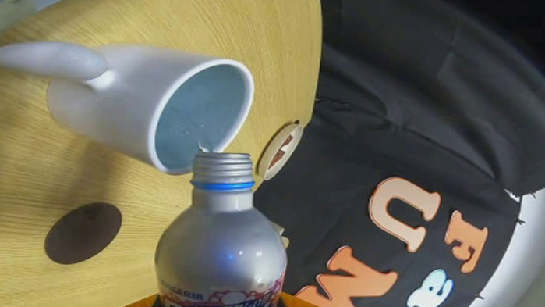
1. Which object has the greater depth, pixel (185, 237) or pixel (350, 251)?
pixel (350, 251)
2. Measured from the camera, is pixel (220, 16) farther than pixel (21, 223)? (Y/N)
Y.
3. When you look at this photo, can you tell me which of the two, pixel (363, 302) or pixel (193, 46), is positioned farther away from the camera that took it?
pixel (363, 302)
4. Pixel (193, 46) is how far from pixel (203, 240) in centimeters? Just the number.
19
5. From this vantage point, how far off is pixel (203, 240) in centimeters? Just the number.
9
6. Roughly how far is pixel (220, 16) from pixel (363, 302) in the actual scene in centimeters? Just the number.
95
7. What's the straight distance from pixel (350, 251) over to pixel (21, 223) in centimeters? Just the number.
84
